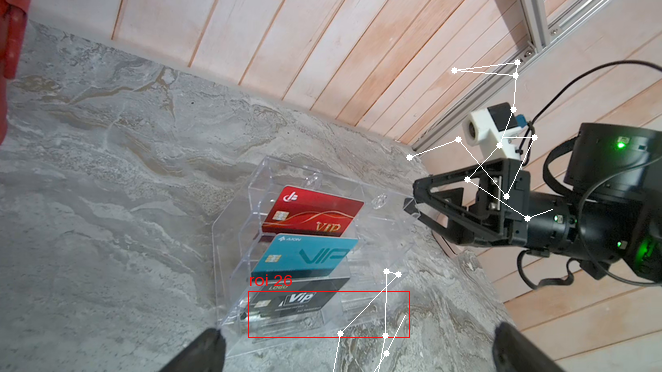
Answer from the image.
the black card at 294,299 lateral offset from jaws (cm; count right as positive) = -5.1
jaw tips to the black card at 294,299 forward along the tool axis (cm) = 9.7
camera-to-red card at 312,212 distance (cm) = 21.7
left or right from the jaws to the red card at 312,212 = left
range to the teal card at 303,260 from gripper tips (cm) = 13.3
